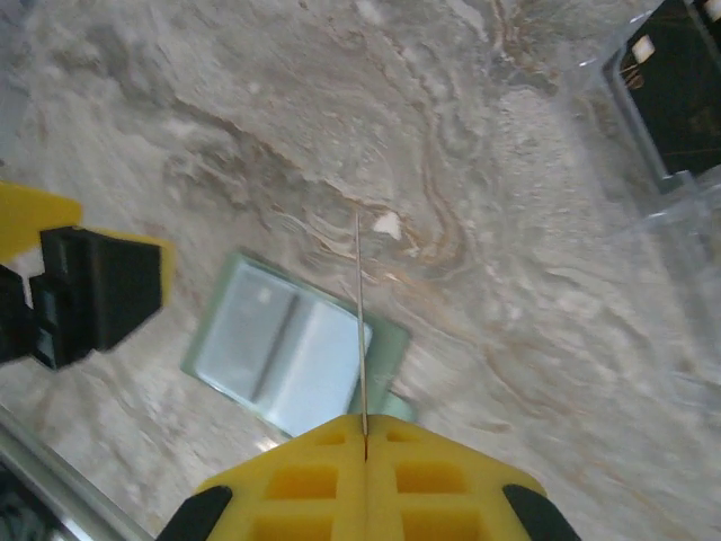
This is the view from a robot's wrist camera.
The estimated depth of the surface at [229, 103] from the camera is 15 inches.
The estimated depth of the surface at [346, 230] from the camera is 13 inches.
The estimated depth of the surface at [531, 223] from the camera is 11 inches.
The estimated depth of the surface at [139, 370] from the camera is 15 inches.
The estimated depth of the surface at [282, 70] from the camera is 15 inches.
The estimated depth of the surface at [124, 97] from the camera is 17 inches.
